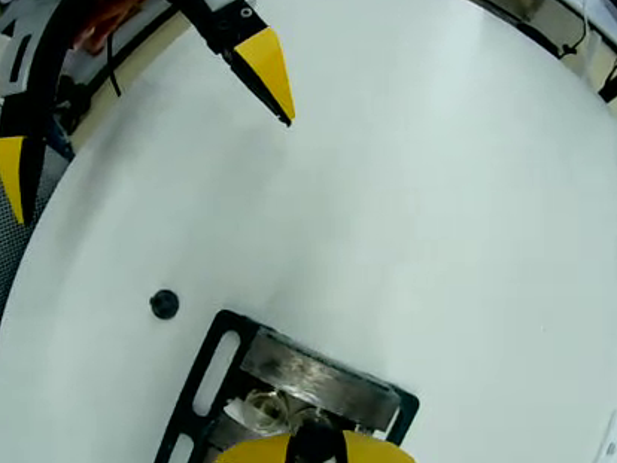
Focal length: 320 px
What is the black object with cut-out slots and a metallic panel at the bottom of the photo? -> A black tray or holder
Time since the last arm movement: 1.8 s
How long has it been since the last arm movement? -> It has been 1.8 seconds since the last arm movement.
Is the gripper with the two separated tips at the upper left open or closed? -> It is open.
depth of the spot at pixel (161, 210)
Answer in inches. Tell me briefly. -> Around 7.8 in.
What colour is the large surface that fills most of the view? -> The large surface is white.
Check whether the distance from the camera to the spot at pixel (254, 408) is below 6.1 in. Write 1 for yes and 0 for no. -> 1
